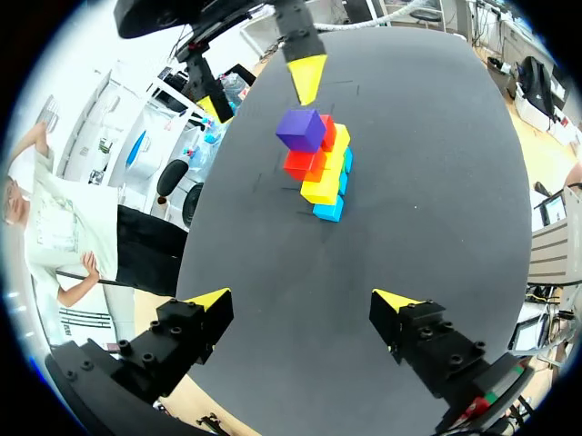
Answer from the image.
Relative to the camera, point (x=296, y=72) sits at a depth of 0.102 m.
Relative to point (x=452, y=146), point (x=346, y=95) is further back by 0.104 m.
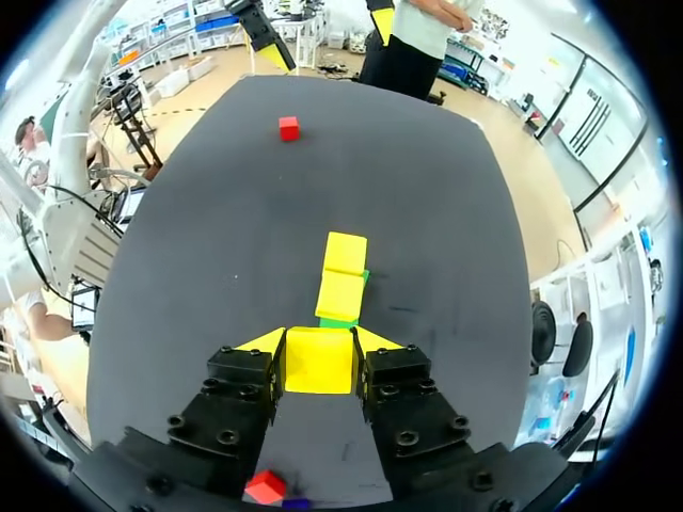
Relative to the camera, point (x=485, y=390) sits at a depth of 0.200 m.
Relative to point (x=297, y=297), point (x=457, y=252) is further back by 0.041 m.
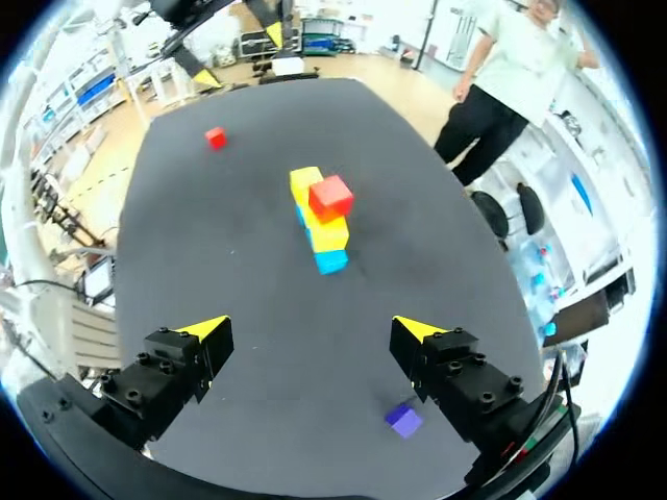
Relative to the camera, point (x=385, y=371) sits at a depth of 0.227 m.
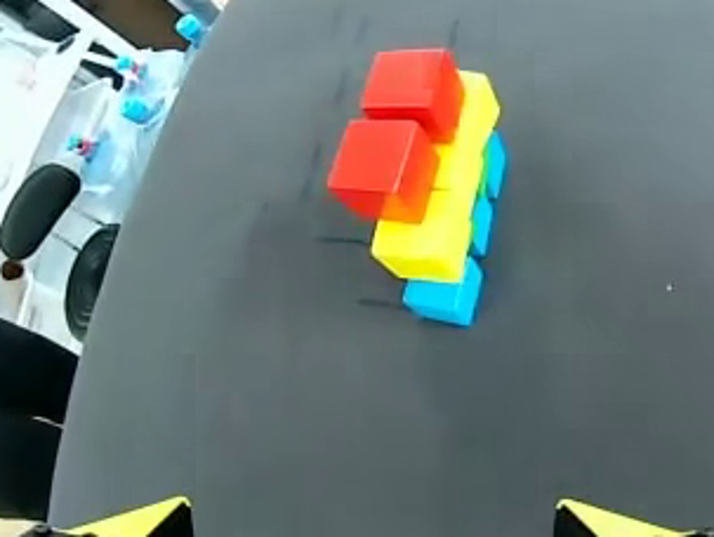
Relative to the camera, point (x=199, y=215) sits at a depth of 0.396 m.
